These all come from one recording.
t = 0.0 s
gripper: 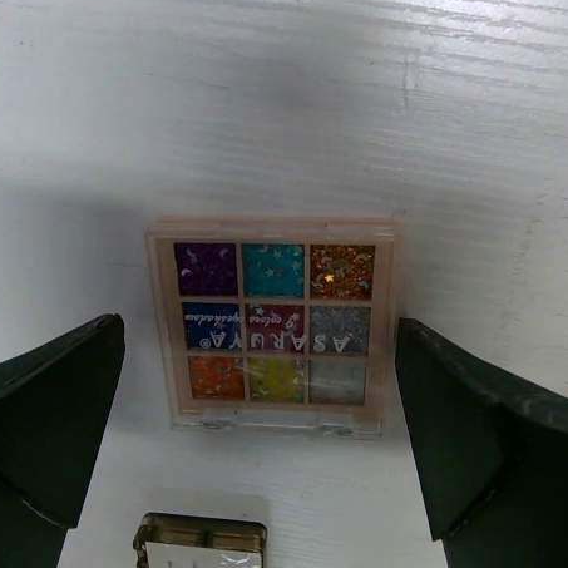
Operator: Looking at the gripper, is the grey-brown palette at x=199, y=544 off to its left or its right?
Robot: Looks like left.
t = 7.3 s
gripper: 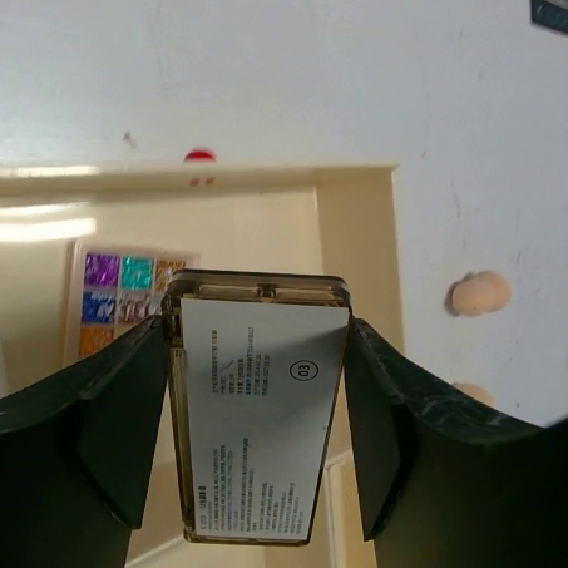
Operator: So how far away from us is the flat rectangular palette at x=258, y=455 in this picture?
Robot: I'd estimate 165mm.
